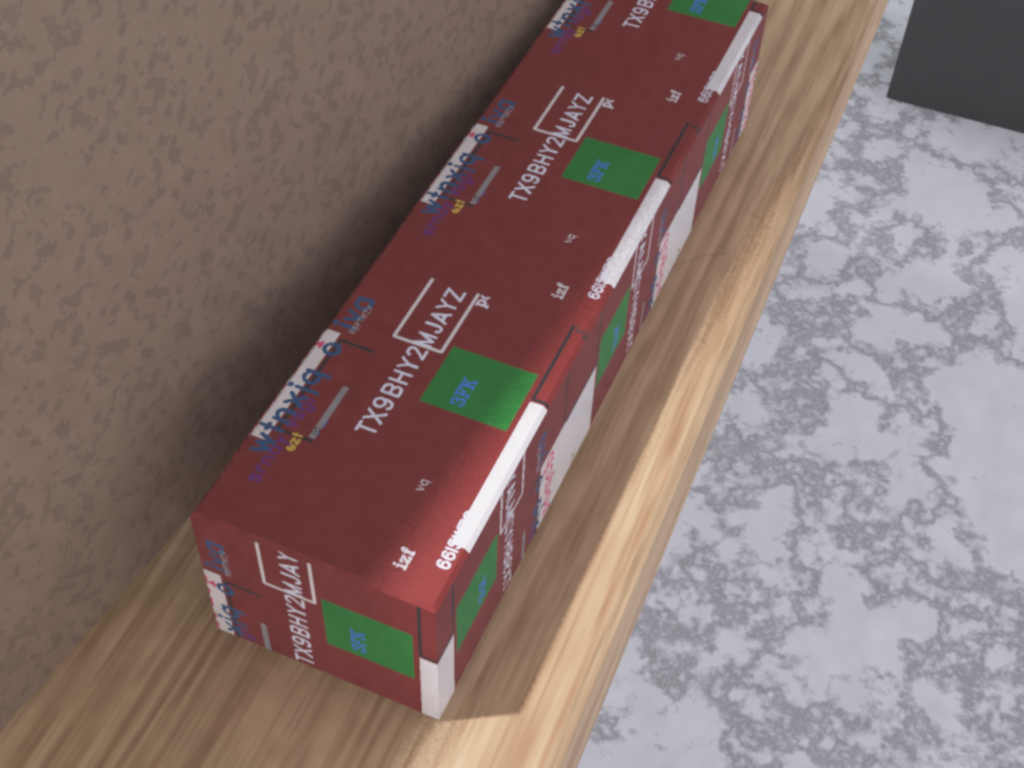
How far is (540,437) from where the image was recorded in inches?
9.46

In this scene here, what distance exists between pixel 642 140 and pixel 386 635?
12.2 cm

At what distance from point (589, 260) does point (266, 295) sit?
2.44 inches

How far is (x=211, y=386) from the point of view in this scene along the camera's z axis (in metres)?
0.25

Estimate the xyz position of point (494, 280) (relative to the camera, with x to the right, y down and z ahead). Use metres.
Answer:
(-0.003, -0.020, 0.258)

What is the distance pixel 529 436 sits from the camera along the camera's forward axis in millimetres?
234

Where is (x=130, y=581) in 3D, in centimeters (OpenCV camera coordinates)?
(-7.1, 3.7, 25.4)

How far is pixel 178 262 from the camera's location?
227 mm

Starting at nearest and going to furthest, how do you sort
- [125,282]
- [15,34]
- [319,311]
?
[15,34], [125,282], [319,311]

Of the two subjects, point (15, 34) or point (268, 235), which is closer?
point (15, 34)

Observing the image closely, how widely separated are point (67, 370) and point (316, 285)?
0.07m

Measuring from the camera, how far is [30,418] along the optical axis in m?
0.21

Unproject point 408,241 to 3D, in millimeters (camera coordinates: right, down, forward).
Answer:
(-20, -28, 264)

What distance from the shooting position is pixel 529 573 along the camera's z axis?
25.8 centimetres

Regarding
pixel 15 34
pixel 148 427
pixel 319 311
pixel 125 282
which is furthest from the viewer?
pixel 319 311

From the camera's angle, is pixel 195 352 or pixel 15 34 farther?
pixel 195 352

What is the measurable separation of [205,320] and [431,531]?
5.9 cm

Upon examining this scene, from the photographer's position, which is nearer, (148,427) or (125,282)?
(125,282)

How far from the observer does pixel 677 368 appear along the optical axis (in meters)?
0.29

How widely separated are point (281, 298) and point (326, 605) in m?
0.07

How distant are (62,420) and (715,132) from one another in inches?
6.42

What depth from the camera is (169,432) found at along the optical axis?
24.6cm

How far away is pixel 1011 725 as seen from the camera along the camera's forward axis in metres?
1.10
